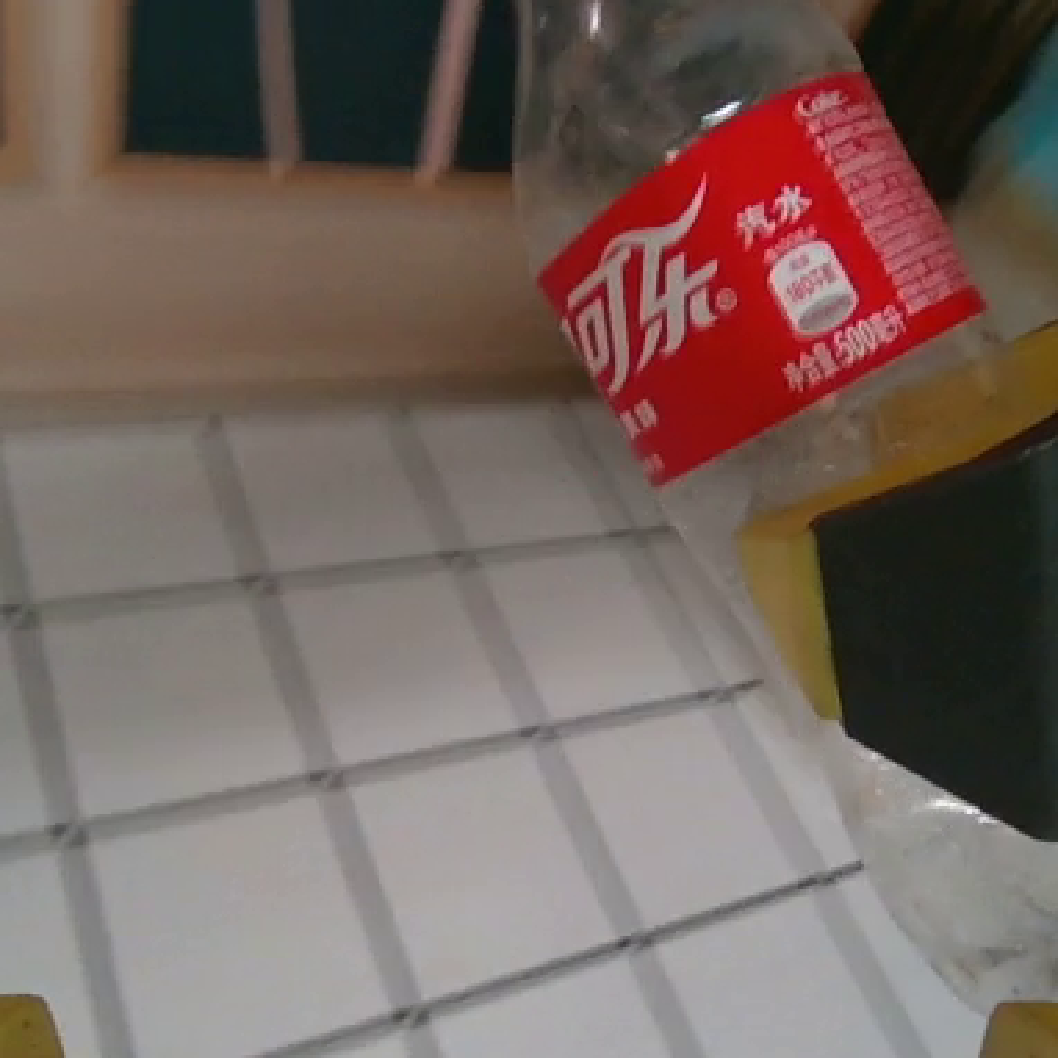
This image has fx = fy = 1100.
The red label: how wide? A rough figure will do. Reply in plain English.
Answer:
The red label: about 61 millimetres.
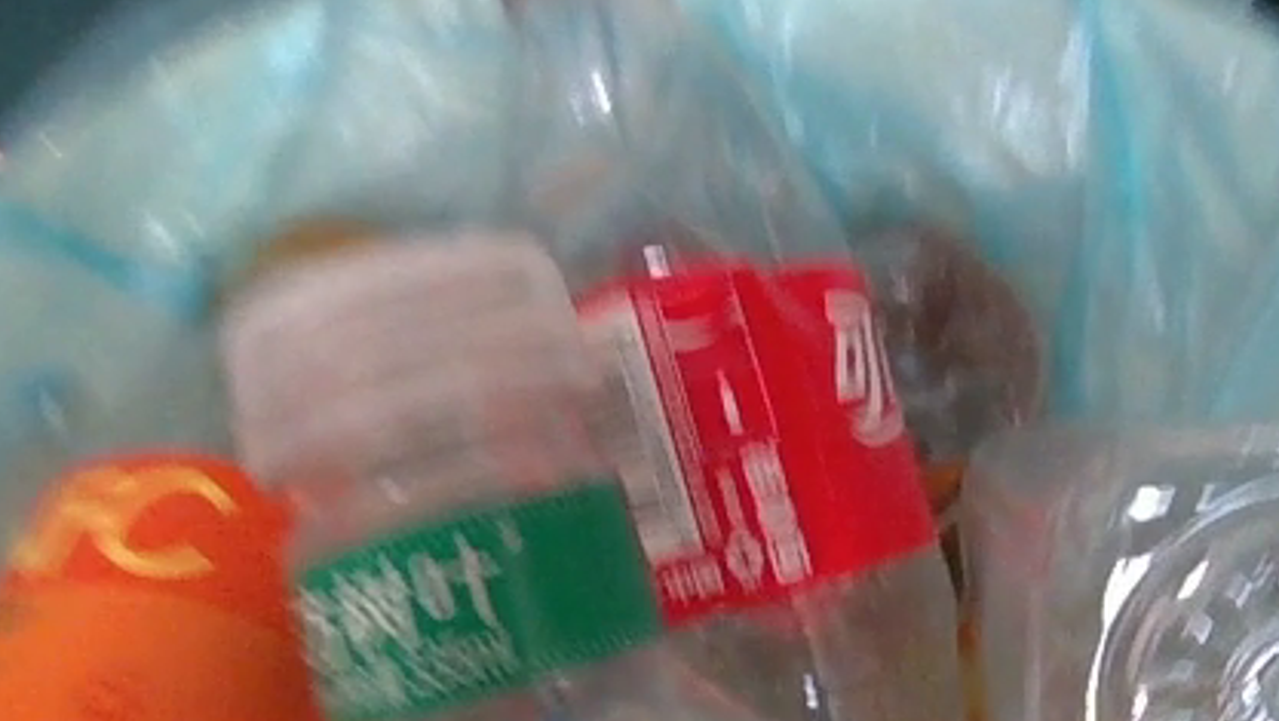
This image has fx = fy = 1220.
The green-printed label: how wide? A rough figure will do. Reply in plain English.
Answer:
The green-printed label: about 19 millimetres.
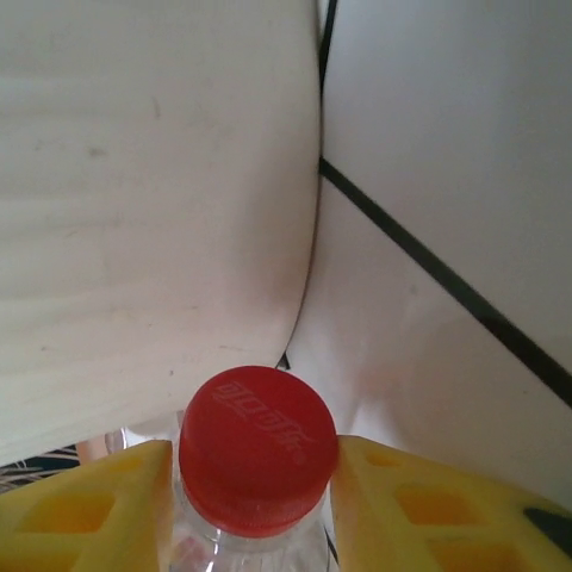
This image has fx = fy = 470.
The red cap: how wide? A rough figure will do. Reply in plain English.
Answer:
The red cap: about 29 millimetres.
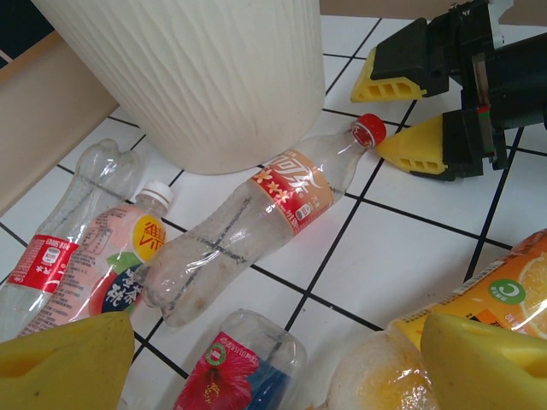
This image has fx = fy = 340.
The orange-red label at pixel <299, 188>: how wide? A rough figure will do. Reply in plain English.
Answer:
The orange-red label at pixel <299, 188>: about 59 millimetres.
